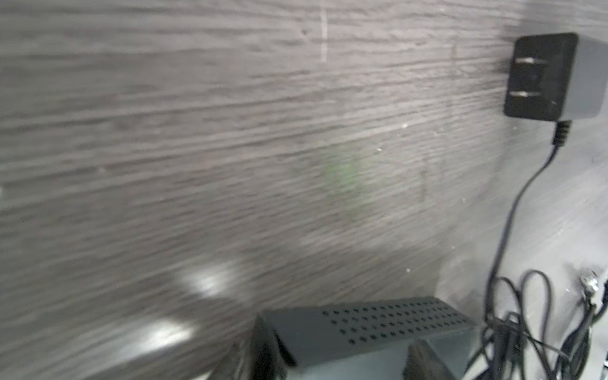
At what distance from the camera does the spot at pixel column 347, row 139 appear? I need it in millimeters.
104 millimeters

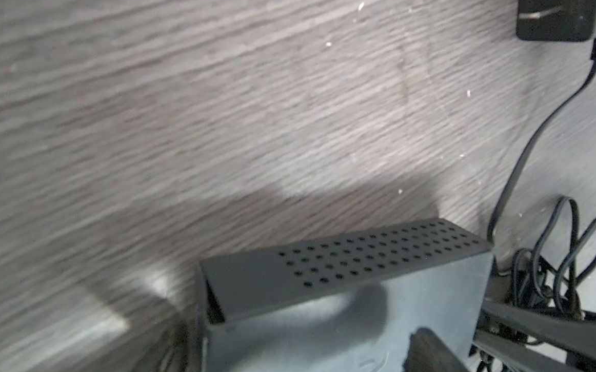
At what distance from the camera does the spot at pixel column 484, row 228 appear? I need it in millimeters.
165 millimeters

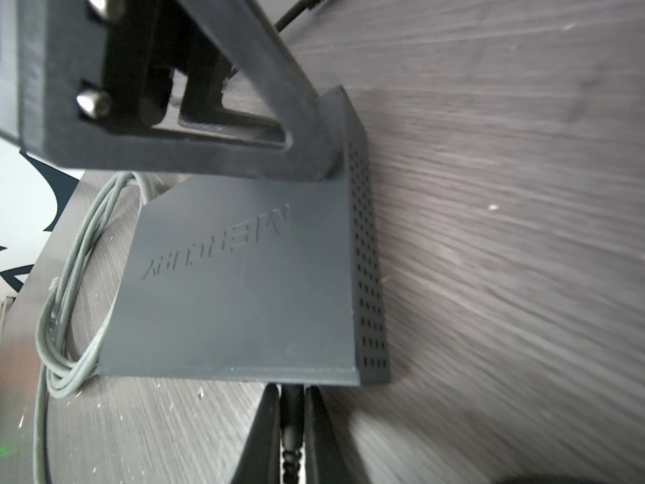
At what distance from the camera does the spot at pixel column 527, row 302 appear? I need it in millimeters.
77 millimeters

